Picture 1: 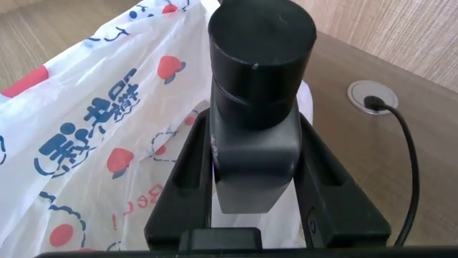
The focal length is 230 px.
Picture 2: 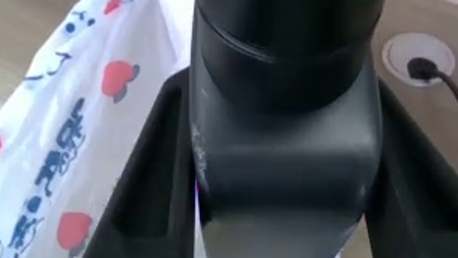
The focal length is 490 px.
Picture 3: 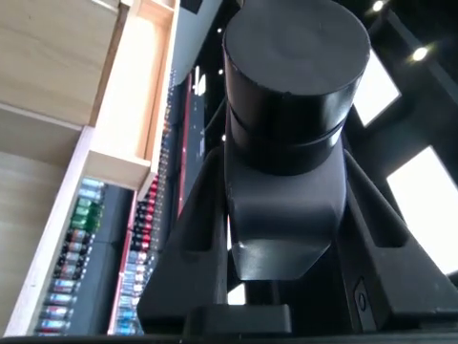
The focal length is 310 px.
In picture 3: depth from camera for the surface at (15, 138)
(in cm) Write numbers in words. seventy-eight centimetres
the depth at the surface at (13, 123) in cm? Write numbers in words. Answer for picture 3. seventy-five centimetres
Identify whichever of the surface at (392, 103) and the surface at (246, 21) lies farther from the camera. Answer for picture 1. the surface at (392, 103)
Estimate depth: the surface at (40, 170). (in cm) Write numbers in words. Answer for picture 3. eighty-one centimetres
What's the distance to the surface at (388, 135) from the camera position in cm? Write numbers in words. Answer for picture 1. twenty-five centimetres
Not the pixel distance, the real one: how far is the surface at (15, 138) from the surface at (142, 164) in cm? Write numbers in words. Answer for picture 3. thirty-one centimetres
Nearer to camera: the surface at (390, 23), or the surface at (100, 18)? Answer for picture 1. the surface at (390, 23)
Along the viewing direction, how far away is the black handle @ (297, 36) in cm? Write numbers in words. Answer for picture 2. seven centimetres
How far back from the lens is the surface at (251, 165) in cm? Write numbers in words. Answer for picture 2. nine centimetres
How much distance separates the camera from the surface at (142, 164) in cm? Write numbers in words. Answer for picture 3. seventy-eight centimetres
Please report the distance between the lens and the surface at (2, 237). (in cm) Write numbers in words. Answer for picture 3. sixty-five centimetres
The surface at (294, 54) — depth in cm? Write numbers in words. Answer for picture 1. six centimetres
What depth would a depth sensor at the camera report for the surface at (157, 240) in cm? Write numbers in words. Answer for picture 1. seven centimetres
